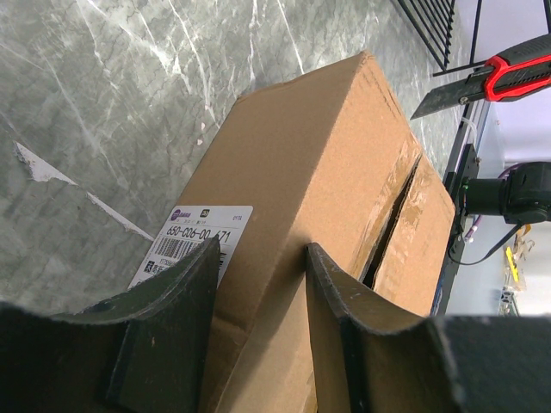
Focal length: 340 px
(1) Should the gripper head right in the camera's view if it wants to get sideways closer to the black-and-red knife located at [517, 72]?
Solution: yes
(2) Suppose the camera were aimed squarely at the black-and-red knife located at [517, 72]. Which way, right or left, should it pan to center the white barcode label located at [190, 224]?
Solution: left
